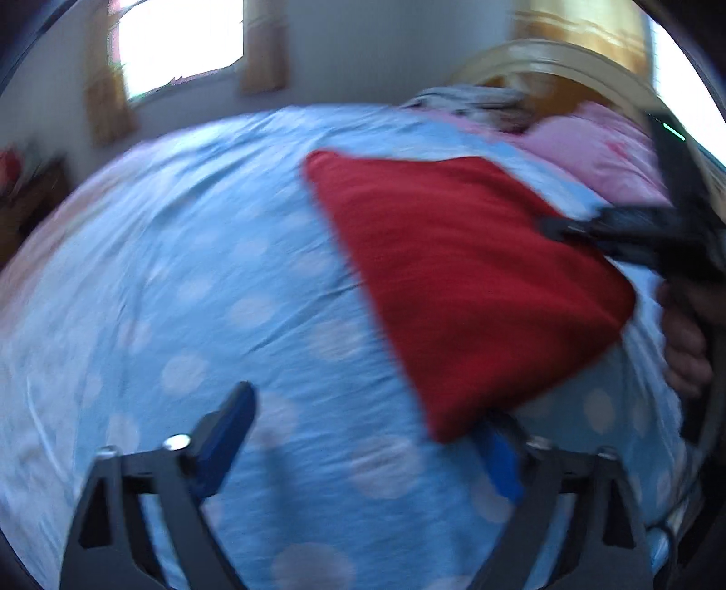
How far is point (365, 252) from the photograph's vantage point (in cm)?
14.1

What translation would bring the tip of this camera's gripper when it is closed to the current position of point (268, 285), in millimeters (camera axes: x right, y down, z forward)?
(-52, -49, 32)

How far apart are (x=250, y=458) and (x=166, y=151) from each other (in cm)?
85.7

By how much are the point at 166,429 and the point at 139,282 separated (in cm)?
13.3

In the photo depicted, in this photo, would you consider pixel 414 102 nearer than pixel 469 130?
No

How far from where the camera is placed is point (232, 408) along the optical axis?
0.263 feet

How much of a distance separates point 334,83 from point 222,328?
2.042m

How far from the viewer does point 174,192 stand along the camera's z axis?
30.6 centimetres

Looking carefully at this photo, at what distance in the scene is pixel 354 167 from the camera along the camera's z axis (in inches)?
8.90

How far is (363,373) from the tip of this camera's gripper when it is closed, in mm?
12

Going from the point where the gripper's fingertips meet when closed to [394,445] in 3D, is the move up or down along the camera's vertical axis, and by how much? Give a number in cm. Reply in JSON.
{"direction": "down", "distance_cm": 2.0}

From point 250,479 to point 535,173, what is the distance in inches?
22.61

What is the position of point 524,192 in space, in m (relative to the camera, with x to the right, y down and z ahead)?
(0.147, -0.102, 0.193)

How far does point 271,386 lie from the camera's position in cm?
11.5

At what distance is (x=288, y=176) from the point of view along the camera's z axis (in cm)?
31.3

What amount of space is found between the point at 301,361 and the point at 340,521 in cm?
7.3

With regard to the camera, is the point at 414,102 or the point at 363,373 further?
the point at 414,102

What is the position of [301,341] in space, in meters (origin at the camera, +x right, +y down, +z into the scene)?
(-0.025, 0.015, 0.133)

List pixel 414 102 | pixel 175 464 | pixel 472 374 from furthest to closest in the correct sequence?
pixel 414 102 > pixel 472 374 > pixel 175 464

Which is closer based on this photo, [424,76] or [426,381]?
[426,381]

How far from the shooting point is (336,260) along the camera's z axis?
0.587 feet

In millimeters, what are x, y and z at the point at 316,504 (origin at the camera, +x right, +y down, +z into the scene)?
(-14, 73, 85)

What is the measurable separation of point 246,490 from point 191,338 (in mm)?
85

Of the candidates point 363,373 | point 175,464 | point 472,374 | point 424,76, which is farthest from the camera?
point 424,76

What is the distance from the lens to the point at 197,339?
5.19 inches

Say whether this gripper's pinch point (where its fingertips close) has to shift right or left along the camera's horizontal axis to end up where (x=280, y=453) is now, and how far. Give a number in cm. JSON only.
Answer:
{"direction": "left", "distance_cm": 3.0}

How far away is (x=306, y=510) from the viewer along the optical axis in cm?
8.3
